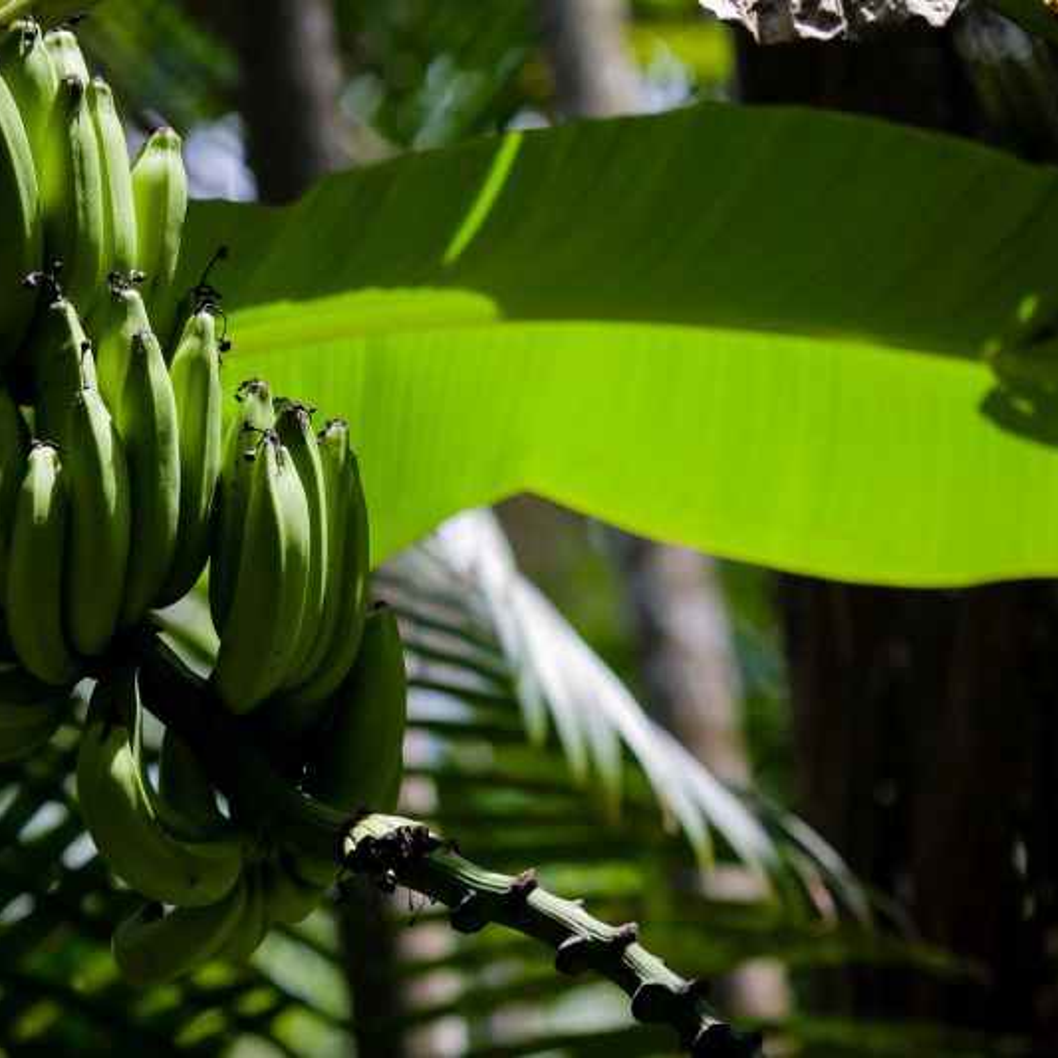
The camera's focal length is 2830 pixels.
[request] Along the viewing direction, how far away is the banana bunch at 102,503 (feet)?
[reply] 4 ft.
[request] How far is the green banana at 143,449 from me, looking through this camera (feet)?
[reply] 5 ft.
